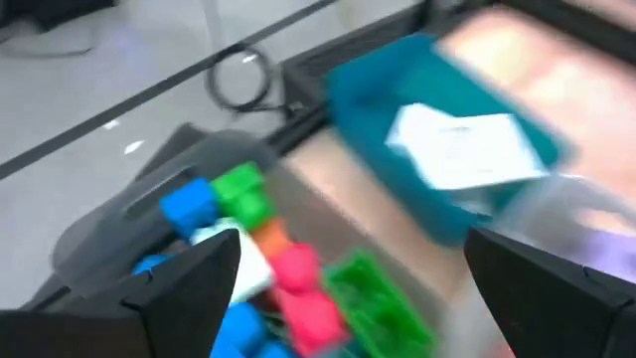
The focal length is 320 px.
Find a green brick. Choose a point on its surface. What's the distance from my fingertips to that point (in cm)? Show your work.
Where the fingertips would meet: pixel (350, 238), depth ≈ 11.0 cm
Green brick: pixel (392, 332), depth ≈ 17.3 cm
Ahead = object depth − fingertip depth = 17.3 − 11.0 = 6.3 cm
Right of the fingertips ≈ 2.8 cm
Down from the fingertips ≈ 6.2 cm
Distance = √(ahead² + right² + down²) = √(6.3² + 2.8² + 6.2²) = 9.3 cm
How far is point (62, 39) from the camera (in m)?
1.684
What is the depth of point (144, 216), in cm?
22.0
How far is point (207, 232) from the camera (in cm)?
22.0
